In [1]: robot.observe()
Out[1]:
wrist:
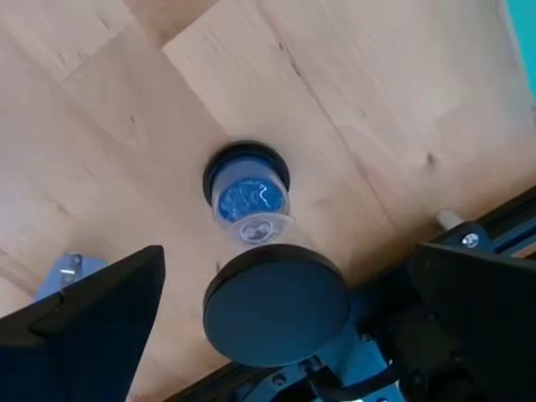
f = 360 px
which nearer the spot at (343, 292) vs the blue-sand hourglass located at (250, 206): the spot at (343, 292)
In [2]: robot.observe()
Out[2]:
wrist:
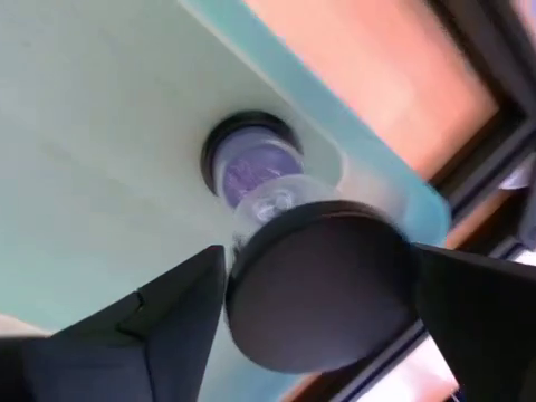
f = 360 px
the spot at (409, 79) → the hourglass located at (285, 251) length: 12.9cm
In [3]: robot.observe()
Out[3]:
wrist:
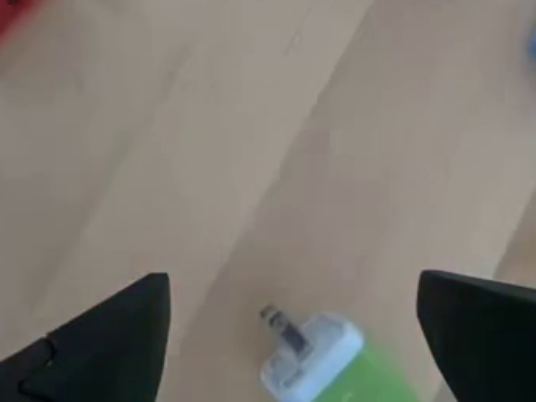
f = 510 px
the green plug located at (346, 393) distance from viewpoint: 15.0cm
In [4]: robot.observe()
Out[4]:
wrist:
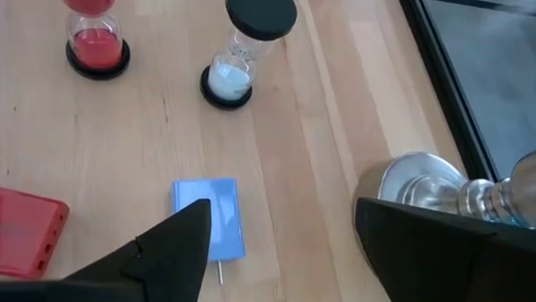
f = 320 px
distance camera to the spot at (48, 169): 21.4cm
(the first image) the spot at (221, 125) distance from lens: 18.1cm
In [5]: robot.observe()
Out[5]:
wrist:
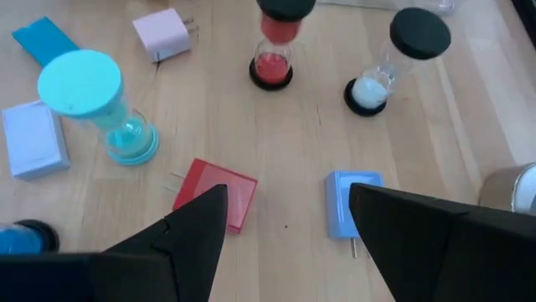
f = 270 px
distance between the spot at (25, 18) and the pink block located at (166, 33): 15.5cm
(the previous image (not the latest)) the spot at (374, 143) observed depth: 33.0cm
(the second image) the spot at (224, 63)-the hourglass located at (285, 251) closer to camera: the hourglass located at (285, 251)
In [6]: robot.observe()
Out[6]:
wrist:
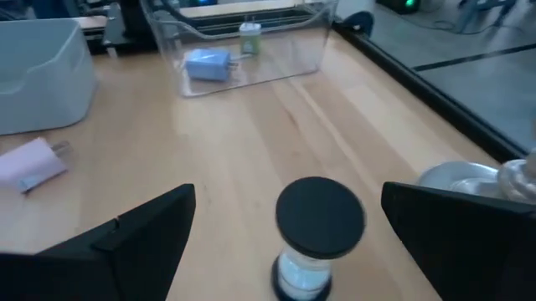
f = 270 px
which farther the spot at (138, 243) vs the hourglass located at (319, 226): the hourglass located at (319, 226)
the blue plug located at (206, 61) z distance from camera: 37.0cm
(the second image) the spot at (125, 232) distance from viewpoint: 17.3cm
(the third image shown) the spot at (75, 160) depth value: 16.5cm
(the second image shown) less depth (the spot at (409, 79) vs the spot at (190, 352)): the spot at (190, 352)
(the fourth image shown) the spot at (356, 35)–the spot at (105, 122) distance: 29.0cm
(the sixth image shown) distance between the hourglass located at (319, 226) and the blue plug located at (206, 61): 30.3cm
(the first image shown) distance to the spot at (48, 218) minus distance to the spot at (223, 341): 8.3cm
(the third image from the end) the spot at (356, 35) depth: 38.3cm
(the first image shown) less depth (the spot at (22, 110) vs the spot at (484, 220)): the spot at (22, 110)
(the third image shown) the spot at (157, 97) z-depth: 17.1cm
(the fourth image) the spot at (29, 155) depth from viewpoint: 21.3cm
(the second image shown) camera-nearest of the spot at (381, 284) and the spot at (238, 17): the spot at (381, 284)
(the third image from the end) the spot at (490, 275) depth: 5.5cm
